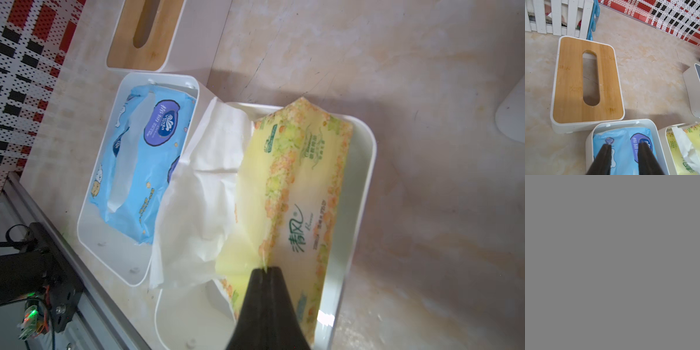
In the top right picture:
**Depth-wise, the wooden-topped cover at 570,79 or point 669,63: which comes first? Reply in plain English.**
Of the wooden-topped cover at 570,79 and point 669,63, the shallower in depth is the wooden-topped cover at 570,79.

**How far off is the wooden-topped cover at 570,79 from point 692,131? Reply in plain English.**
The distance from point 692,131 to the wooden-topped cover at 570,79 is 10.0 in.

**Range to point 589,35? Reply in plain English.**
The z-distance from the camera to point 589,35 is 13.1 in.

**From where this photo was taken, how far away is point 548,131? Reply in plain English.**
The camera sees point 548,131 at a depth of 8.8 in.

